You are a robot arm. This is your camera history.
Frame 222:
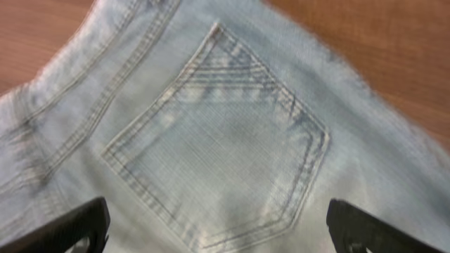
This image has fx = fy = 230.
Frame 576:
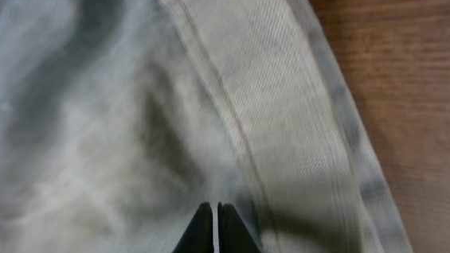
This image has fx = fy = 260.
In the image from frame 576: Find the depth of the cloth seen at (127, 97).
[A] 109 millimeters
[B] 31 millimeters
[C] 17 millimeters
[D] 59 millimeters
A

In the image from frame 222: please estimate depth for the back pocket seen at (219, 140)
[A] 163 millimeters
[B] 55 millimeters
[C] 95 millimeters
A

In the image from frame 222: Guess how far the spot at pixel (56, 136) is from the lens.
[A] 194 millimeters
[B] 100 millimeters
A

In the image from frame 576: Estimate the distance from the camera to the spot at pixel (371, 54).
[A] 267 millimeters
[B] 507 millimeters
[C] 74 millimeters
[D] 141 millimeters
C

